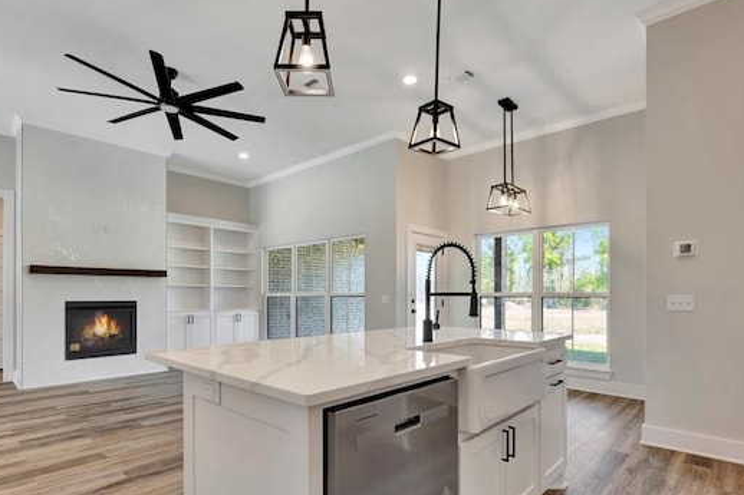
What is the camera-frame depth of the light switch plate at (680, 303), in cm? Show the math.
Edge pixels: (666, 303), (694, 303)
Actual size across the view ≈ 21.0 cm
Size in the image = 694 - 666 = 28 px
Focal length ≈ 420 px
Distance = focal length × actual size / size in the image = 420 × 21.0 / 28 = 315.0 cm
